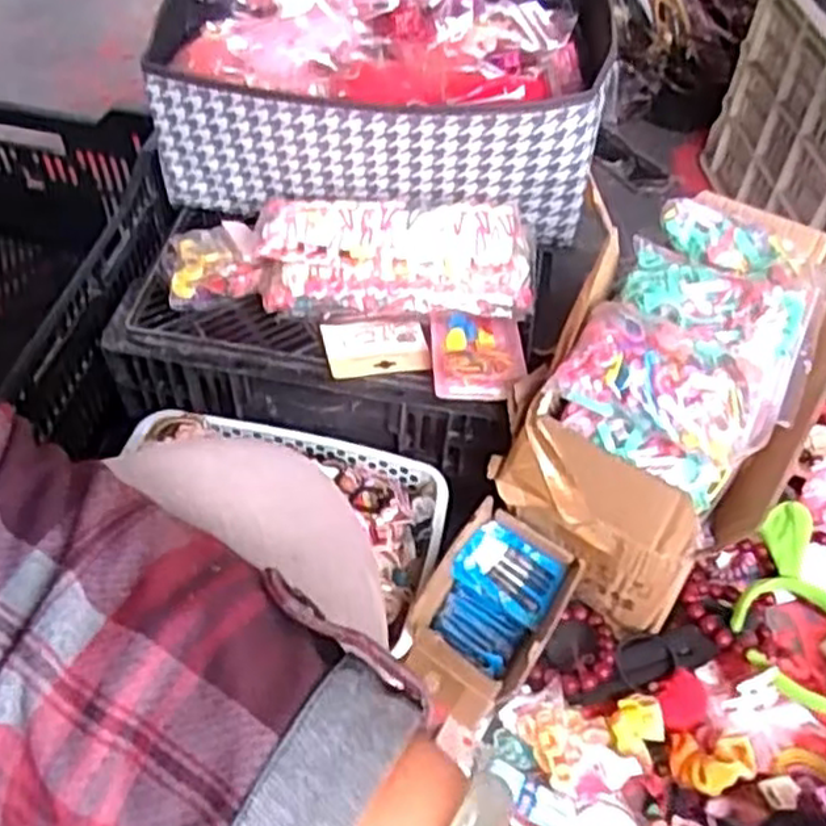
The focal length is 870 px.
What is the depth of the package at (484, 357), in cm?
74.0
